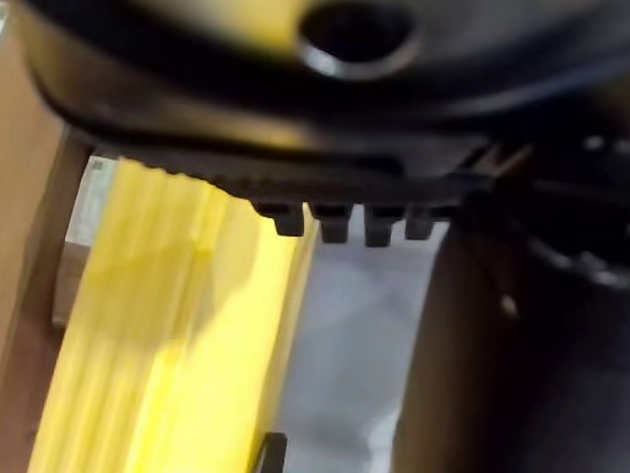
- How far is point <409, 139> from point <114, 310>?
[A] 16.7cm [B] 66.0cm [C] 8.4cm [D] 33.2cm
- A
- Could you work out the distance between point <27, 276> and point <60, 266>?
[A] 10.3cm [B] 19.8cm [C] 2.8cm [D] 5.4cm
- C
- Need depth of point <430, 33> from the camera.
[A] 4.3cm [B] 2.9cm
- A
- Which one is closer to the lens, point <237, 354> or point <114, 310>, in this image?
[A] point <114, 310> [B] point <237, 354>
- A
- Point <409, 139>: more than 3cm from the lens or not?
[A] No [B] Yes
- B
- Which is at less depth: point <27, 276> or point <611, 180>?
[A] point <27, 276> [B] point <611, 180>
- B
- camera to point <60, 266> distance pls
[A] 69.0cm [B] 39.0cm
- B
